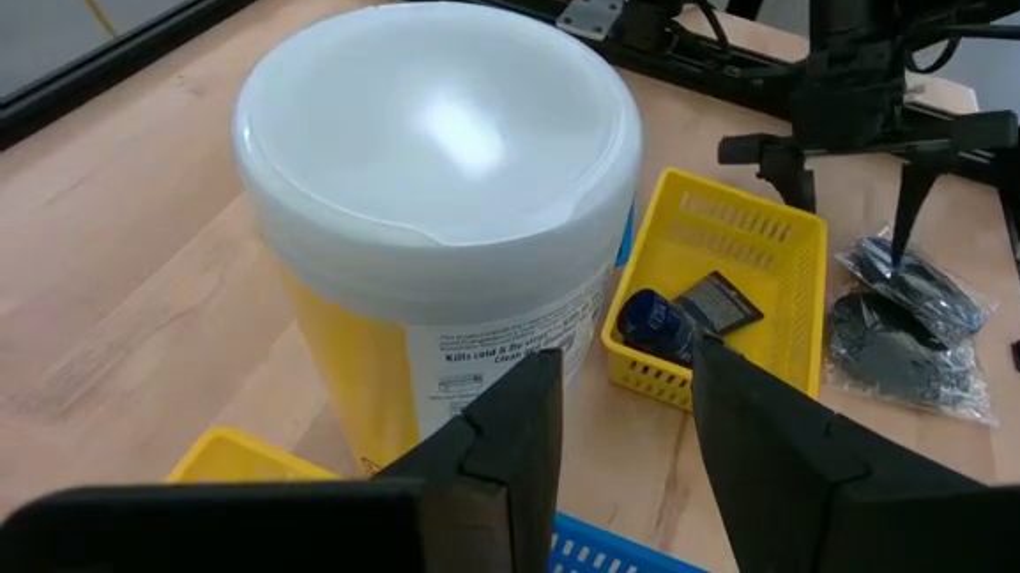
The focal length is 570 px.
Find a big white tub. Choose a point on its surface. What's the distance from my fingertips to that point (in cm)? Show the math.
Where the fingertips would meet: pixel (623, 361), depth: about 11.0 cm
Big white tub: pixel (442, 202), depth: about 12.6 cm
Ahead = object depth - fingertip depth = 12.6 - 11.0 = 1.6 cm
Right of the fingertips: about -3.8 cm
Down from the fingertips: about -3.2 cm
Total distance = sqrt(ahead^2 + right^2 + down^2) = sqrt(1.6^2 + (-3.8)^2 + (-3.2)^2) = 5.2 cm
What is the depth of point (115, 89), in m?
0.441
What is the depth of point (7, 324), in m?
0.311
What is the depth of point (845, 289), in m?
0.415
